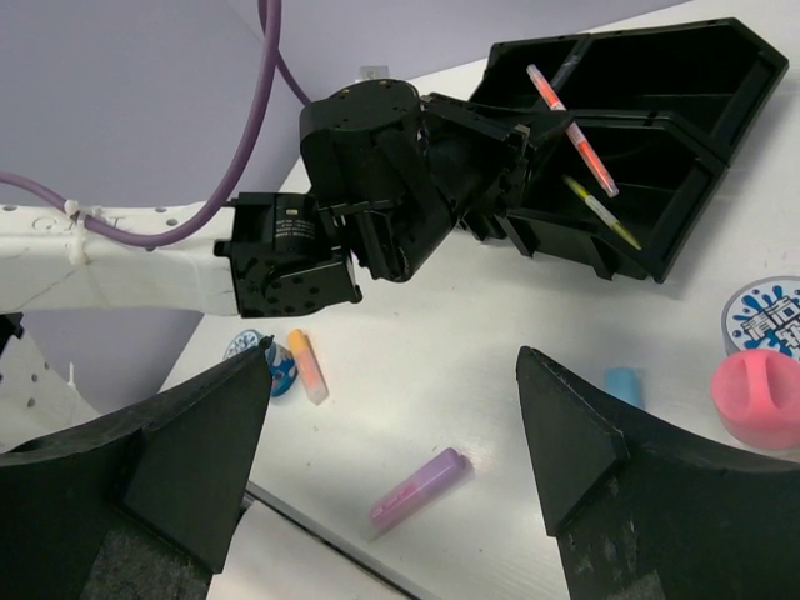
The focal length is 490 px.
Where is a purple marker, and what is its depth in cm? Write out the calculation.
Pixel: (419, 489)
Endpoints: (369, 522), (465, 457)
Size in the image = sqrt((465 - 369)**2 + (522 - 457)**2) = 116 px
Physical size ~ 10.6 cm
Distance from the camera = focal length * physical size / size in the image = 490 * 10.6 / 116 = 44.8 cm
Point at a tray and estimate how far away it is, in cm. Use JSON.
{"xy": [700, 75], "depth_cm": 47.6}
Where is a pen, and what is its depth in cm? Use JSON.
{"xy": [571, 129], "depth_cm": 39.4}
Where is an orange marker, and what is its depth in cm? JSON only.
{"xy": [306, 365], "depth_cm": 60.4}
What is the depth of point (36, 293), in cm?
29.1
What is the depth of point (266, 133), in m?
0.963
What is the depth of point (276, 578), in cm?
47.2
